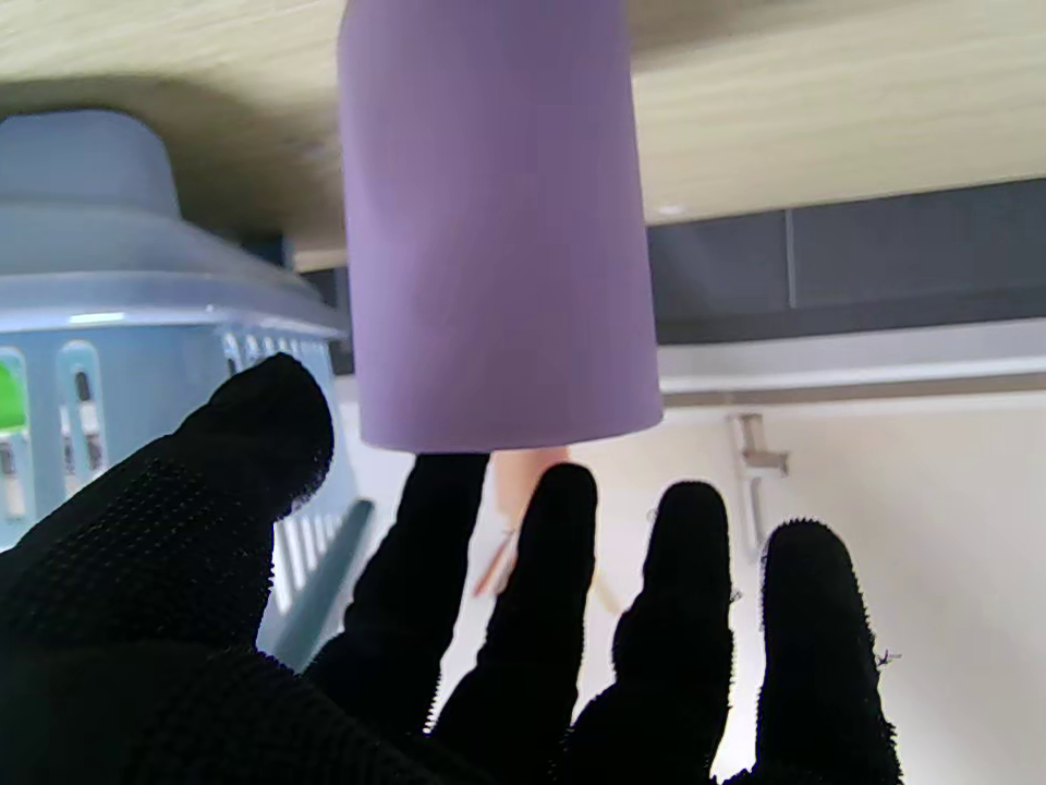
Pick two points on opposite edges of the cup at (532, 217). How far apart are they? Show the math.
True size ~ 6.1 cm
Edges: (347, 230), (643, 210)
Size in the image = sqrt((643 - 347)**2 + (230 - 210)**2) = 297 px
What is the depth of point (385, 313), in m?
0.118
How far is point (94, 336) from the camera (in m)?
0.169
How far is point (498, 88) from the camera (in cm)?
10.7
